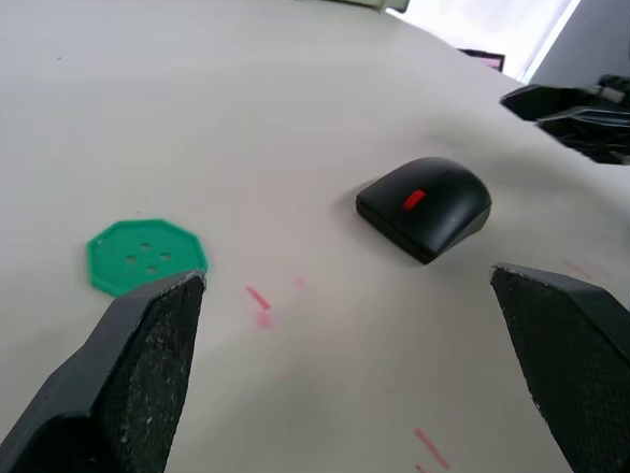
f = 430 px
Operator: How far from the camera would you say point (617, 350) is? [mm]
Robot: ~63 millimetres
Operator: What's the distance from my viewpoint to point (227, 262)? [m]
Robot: ~0.191 metres
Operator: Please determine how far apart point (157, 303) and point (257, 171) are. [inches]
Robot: ~7.5 inches
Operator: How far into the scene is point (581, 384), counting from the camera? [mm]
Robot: ~70 millimetres
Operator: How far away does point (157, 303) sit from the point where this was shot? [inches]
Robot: ~3.0 inches
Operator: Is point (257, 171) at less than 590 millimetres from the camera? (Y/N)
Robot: Y
